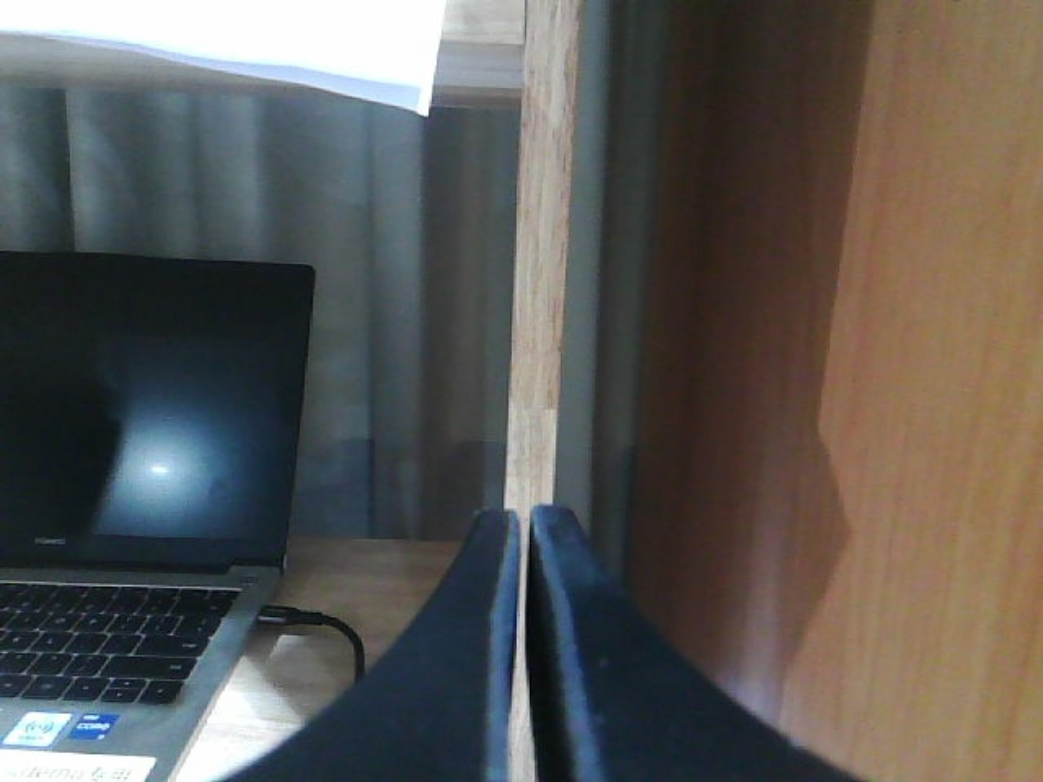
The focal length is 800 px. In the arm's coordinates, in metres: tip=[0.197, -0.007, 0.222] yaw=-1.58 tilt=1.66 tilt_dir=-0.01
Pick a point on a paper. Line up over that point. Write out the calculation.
Paper: at (370, 49)
Going straight down, the gripper lands: below the image
Error right in the image ≈ -0.044 m
Error up in the image ≈ 0.129 m
Image right, in the arm's axes = (cos(yaw), sin(yaw)) = (cos(-1.58), sin(-1.58)) = (-0.009, -1.000)
Image up, in the arm's axes = (-sin(yaw), cos(yaw)) = (1.000, -0.009)
Move = error right × image right + error up × image up = -0.044 × (-0.009, -1.000) + 0.129 × (1.000, -0.009) = (0.129, 0.043) m
New position = tip + move = (0.197, -0.007) + (0.129, 0.043) = (0.326, 0.036) m
Length of the move = √(0.129² + 0.043²) = 0.136 m
Lined up before moving (within 0.02 m)? 0.136 ≥ 0.02, so no
